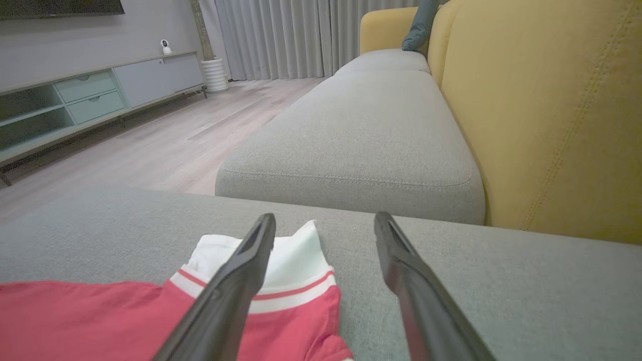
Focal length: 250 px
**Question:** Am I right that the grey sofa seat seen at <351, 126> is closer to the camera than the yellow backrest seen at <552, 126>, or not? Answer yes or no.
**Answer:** no

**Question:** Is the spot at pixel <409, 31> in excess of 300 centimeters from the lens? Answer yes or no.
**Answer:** no

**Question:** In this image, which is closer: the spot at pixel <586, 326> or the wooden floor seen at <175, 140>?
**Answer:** spot at pixel <586, 326>

